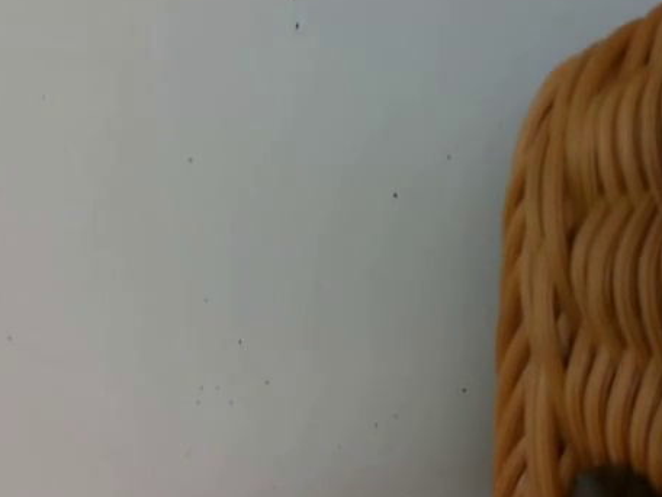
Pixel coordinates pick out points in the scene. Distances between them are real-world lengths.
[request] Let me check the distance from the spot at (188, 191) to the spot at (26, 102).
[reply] 3.8 cm
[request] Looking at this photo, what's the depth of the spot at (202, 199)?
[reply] 19.9 cm
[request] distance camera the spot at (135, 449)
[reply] 18.9 cm
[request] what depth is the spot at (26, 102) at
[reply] 17.8 cm
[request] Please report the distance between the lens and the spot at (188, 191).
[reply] 19.7 cm
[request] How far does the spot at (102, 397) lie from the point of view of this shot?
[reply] 18.5 cm
